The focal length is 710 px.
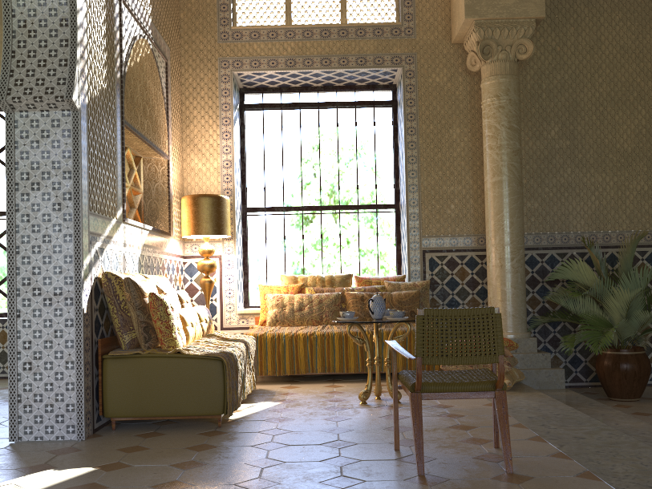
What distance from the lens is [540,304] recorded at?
11.6 m

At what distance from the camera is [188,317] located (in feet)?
26.2

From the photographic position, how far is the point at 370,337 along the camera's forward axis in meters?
10.2

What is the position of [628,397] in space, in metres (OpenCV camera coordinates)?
(4.31, 2.18, 10.06)

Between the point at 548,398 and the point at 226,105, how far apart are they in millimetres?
6850

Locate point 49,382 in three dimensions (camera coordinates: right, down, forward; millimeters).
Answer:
(-2580, 1291, 6579)

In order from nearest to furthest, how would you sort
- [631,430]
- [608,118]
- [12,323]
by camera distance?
[12,323] → [631,430] → [608,118]

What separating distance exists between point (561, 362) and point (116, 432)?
24.7 feet

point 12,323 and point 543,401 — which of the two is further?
point 543,401

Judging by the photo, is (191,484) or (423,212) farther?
(423,212)

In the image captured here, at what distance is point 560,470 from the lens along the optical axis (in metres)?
5.12

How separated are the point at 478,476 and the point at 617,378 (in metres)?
5.86

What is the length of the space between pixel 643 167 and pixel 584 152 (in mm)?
1009

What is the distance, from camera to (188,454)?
593 centimetres

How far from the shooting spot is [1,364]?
1155cm

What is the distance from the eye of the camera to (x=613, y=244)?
11670 mm

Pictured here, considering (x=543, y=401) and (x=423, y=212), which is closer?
(x=543, y=401)

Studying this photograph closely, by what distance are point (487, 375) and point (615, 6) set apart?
881cm

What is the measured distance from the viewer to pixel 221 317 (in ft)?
38.0

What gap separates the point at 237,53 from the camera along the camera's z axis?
467 inches

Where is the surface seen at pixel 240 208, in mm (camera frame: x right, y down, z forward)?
(-1493, -638, 12489)

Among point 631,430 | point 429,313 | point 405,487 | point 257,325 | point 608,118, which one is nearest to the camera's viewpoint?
point 405,487

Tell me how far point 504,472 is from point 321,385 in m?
4.91
